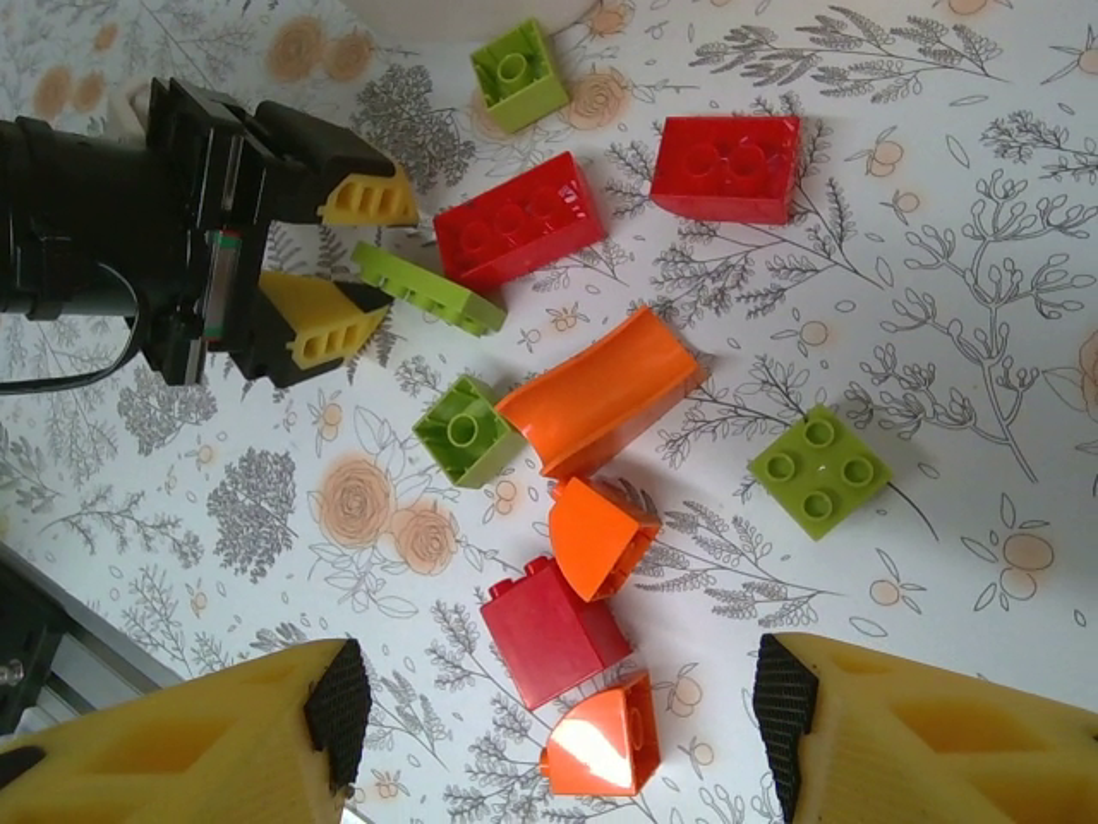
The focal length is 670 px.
From the camera's view, is the claim 'the loose legos at <601, 412> is not right of the long green lego at <433, 287>' mistaken? Yes
If you flipped this picture across its horizontal axis, on which side of the long green lego at <433, 287> would the loose legos at <601, 412> be: right or left? Right
